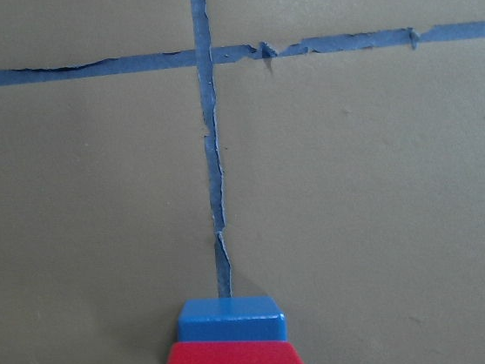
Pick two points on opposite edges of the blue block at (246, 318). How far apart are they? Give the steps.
Real span ≈ 4.9 cm
Edge pixels: (178, 320), (285, 318)
Span in the image = √((285 − 178)² + (320 − 318)²) = 107 px
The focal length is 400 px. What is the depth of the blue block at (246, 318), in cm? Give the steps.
Distance = focal length × real span / span in the image = 400 × 4.9 / 107 = 18.3 cm
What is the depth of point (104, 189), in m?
0.240
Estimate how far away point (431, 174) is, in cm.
23.6
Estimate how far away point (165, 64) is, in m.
0.243
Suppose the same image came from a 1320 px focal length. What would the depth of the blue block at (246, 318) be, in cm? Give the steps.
Distance = focal length × real span / span in the image = 1320 × 4.9 / 107 = 60.4 cm
